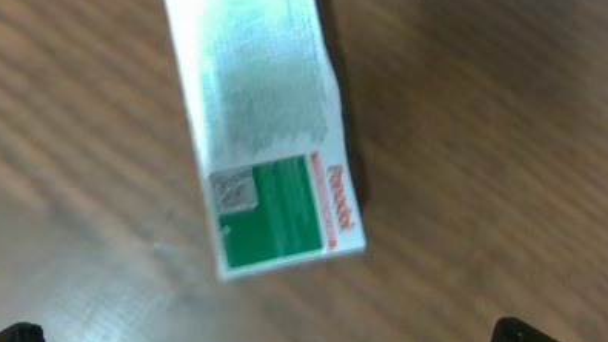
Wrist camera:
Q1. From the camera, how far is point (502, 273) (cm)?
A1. around 20.9 cm

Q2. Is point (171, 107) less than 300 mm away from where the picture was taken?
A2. yes

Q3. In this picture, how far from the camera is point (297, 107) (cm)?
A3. around 17.5 cm

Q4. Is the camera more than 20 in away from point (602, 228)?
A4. no

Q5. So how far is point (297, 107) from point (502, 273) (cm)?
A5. around 10.9 cm

